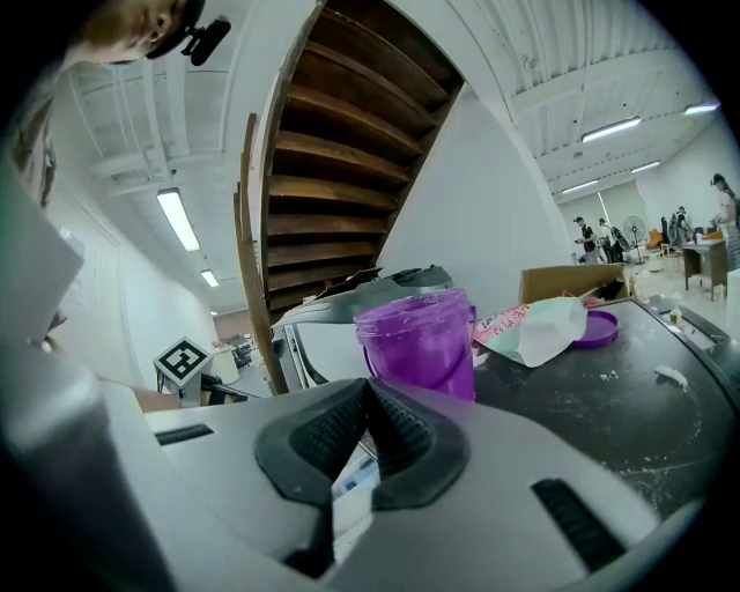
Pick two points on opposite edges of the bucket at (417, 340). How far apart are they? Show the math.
Physical span ≈ 13.8 cm
Edges: (360, 343), (470, 345)
Span in pixels = sqrt((470 - 360)^2 + (345 - 343)^2) = 110 px
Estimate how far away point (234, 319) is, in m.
4.046
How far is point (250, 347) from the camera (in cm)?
421.5
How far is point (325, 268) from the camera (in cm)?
182.4
